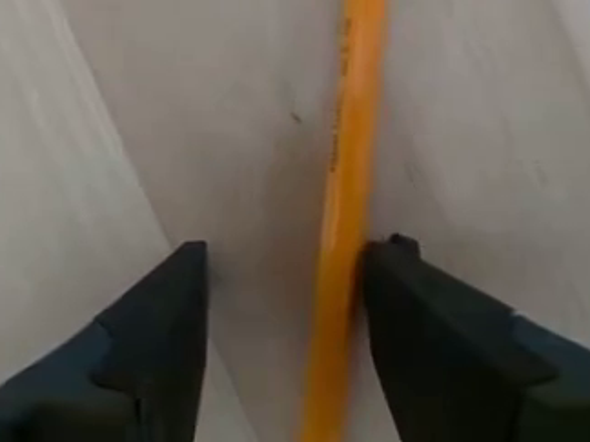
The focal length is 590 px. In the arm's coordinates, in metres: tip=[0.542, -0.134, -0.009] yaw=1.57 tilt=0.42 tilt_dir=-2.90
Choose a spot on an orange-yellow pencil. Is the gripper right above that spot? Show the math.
Orange-yellow pencil: at (357, 80)
Where the gripper would land: (299, 270)
Gap right in the picture ≈ 0.010 m
Gap up in the picture ≈ 0.033 m
Picture right, in the arm's axes = (cos(yaw), sin(yaw)) = (cos(1.57), sin(1.57)) = (0.001, 1.000)
Picture up, in the arm's axes = (-sin(yaw), cos(yaw)) = (-1.000, 0.001)
Move = gap right × picture right + gap up × picture up = 0.010 × (0.001, 1.000) + 0.033 × (-1.000, 0.001) = (-0.033, 0.010) m
Goal = tip + move = (0.542, -0.134) + (-0.033, 0.010) = (0.509, -0.124) m
Distance to move = √((-0.033)² + 0.010²) = 0.034 m
Lined up (within 0.02 m)? 0.034 ≥ 0.02, so no
